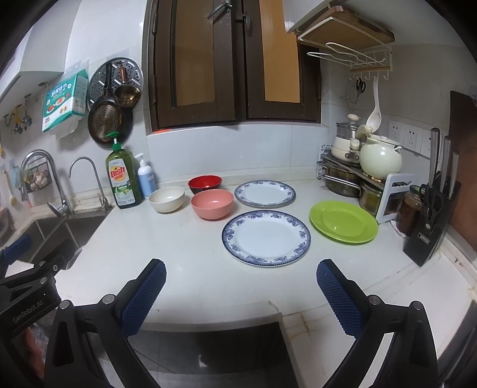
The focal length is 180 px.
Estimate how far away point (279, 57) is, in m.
0.587
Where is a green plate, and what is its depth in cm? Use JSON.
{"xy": [343, 221], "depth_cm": 48.2}
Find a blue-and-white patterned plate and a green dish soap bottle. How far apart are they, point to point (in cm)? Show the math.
Blue-and-white patterned plate: at (259, 237), depth ≈ 44.7 cm
Green dish soap bottle: at (119, 162), depth ≈ 52.5 cm
Gap across the image ≈ 51.8 cm
Depth gap = 52.5 - 44.7 = 7.8 cm
Straight-line distance = sqrt(gap across the image^2 + depth gap^2) = sqrt(51.8^2 + 7.8^2) = 52.4 cm
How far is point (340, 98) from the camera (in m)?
0.616
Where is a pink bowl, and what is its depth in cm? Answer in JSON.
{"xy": [214, 198], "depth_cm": 57.7}
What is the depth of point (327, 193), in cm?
65.1
